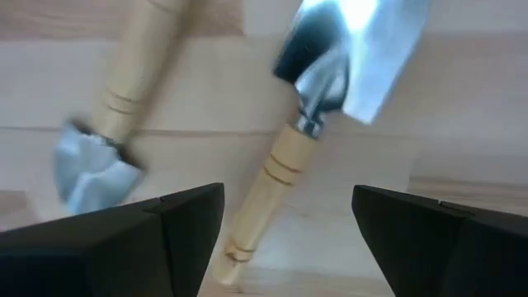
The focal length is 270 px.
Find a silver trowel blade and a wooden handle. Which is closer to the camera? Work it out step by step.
Silver trowel blade: at (96, 178), depth ≈ 15.3 cm
Wooden handle: at (285, 164), depth ≈ 12.1 cm
Comparison: 12.1 < 15.3
Answer: wooden handle
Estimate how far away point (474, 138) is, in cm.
11.6
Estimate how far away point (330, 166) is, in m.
0.133
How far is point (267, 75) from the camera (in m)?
0.119
